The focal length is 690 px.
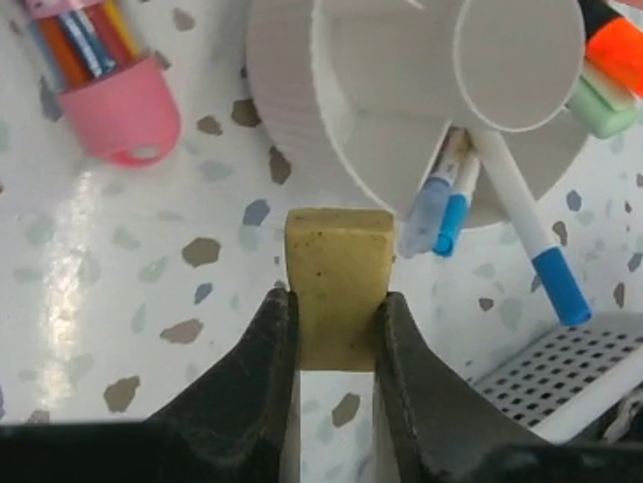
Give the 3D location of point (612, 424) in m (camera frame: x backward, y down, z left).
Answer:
(-0.350, 0.093, -0.149)

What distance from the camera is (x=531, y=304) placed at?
444 mm

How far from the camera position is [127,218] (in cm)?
31.8

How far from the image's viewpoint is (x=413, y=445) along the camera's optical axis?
0.236 feet

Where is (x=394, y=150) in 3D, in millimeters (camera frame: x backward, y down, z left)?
(-288, -38, -31)

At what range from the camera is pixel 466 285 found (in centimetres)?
41.6

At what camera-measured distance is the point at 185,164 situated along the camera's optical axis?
0.324 m

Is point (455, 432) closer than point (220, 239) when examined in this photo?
Yes

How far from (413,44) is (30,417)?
23.5cm

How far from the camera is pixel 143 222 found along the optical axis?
0.321 meters

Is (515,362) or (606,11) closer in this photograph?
(606,11)

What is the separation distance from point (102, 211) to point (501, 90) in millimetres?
180

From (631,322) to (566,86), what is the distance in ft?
0.669

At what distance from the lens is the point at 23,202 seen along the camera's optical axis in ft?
0.974

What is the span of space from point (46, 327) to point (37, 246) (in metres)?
0.037

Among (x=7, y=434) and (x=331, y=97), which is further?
(x=331, y=97)

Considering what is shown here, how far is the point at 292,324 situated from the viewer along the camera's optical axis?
0.410 feet

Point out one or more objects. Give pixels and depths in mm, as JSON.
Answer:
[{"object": "bowl", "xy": [281, 30], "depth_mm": 262}]
